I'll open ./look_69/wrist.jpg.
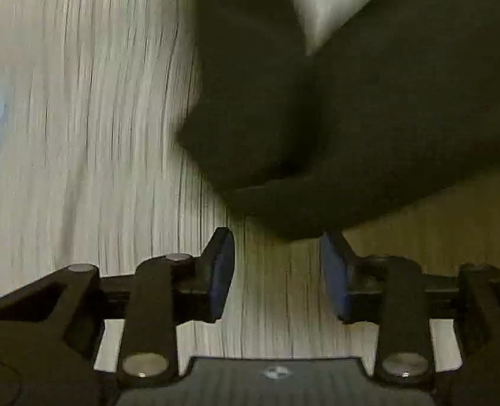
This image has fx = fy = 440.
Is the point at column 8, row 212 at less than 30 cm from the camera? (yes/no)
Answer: No
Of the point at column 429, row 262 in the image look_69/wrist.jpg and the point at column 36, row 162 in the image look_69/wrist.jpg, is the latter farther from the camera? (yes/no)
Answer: Yes
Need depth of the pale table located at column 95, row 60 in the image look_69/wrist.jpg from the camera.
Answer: 55.8 cm
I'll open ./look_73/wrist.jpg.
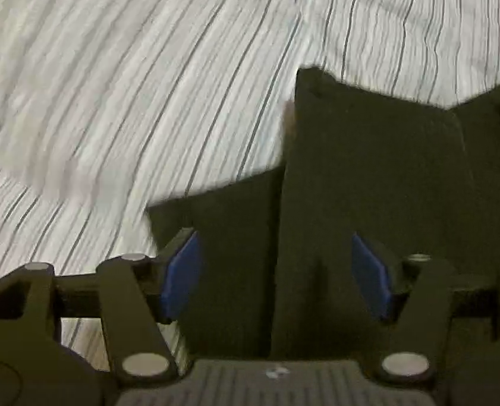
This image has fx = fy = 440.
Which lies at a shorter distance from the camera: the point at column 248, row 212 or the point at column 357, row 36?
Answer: The point at column 248, row 212
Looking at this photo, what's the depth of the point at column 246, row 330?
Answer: 20.5 cm
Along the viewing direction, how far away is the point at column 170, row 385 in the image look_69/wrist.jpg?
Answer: 6.6 cm
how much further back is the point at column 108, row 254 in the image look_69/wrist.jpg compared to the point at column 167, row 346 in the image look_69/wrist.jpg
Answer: 39.1 cm
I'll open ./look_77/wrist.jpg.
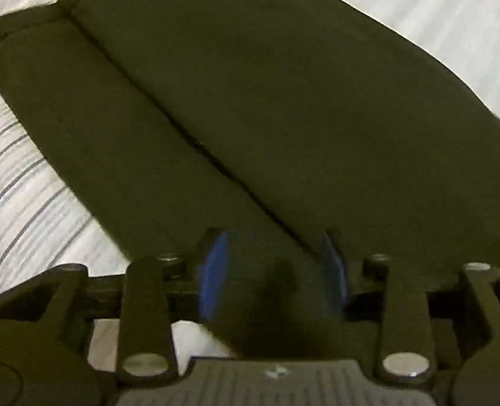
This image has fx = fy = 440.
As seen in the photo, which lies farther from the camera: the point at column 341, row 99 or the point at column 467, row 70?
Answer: The point at column 467, row 70
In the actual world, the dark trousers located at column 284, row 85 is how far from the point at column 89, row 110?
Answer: 10.5 cm
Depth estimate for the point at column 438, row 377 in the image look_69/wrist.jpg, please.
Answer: 6.5 cm
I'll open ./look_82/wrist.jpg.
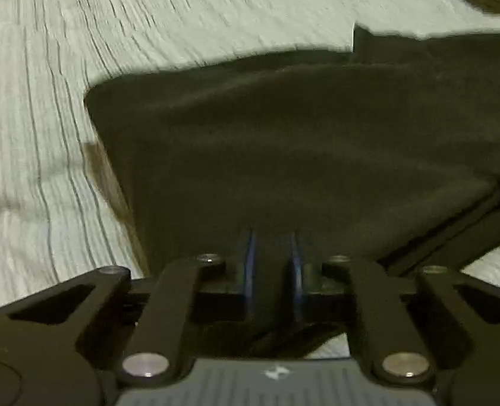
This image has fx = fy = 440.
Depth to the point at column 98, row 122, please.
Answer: 25.0 cm
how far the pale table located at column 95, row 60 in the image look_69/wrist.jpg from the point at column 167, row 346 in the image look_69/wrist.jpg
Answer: 56.6 cm
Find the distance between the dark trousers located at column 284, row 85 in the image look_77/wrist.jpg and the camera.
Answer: 23.4 cm
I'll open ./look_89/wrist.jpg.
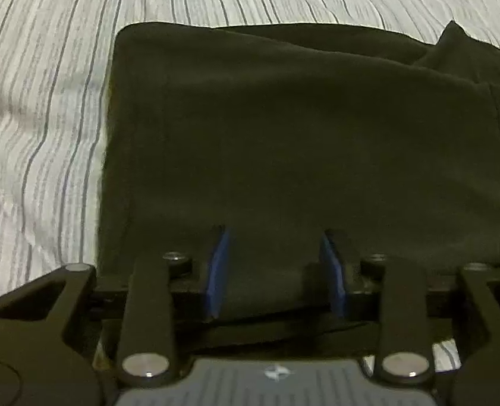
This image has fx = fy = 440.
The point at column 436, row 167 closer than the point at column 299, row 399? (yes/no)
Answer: No
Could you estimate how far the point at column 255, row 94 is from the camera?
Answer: 22.2 cm
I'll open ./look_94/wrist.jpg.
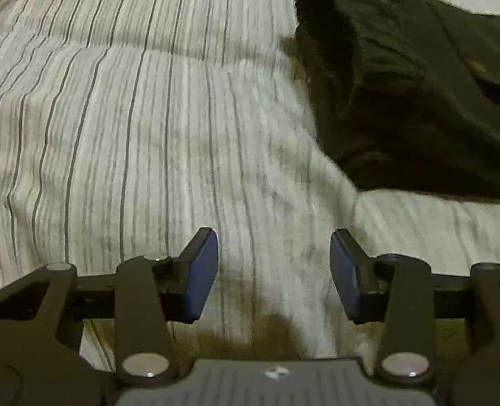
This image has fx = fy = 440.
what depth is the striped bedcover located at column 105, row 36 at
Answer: 34.2 cm
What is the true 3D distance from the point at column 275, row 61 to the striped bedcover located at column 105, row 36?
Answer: 14.7 cm
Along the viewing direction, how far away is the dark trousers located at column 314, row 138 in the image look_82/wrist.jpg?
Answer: 26.3 cm
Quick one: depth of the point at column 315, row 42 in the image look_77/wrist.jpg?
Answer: 24.1 cm
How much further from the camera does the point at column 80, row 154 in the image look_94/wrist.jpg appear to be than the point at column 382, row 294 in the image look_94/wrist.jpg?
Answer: 13.7 cm
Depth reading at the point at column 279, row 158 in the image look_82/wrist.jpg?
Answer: 24.3 cm
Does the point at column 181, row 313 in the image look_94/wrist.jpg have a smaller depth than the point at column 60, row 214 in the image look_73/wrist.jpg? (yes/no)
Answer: Yes
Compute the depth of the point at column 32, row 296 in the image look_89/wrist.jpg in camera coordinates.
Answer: 8.5 cm
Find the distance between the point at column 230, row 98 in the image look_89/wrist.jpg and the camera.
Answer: 21.9 cm
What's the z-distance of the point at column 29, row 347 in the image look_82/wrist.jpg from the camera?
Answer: 6.5 cm
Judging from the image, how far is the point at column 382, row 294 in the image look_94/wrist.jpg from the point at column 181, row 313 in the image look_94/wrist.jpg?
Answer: 4.5 cm
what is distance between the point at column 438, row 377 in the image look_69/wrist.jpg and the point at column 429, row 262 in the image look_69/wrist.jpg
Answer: 32.7 cm
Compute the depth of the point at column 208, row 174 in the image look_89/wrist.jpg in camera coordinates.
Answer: 19.5 cm
